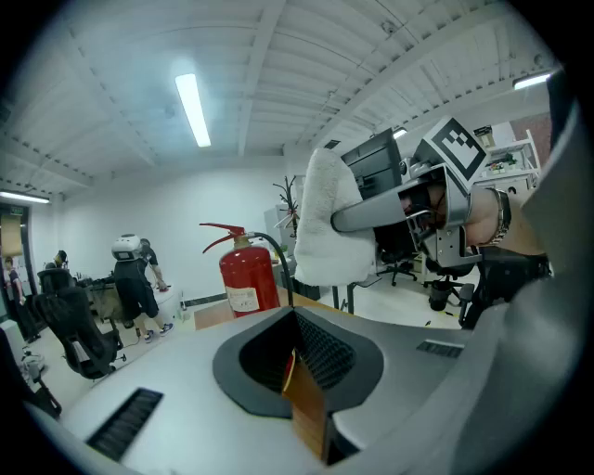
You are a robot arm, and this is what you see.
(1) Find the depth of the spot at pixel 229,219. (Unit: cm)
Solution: roughly 243.6 centimetres
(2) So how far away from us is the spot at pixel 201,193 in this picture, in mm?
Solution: roughly 2239 millimetres
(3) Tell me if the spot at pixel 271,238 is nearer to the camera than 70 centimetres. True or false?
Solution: true
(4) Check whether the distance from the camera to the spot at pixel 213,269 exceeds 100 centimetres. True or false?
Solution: true
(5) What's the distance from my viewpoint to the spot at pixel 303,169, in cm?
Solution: roughly 291.9 centimetres
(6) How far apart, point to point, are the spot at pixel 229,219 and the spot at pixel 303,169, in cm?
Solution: roughly 186.6 centimetres
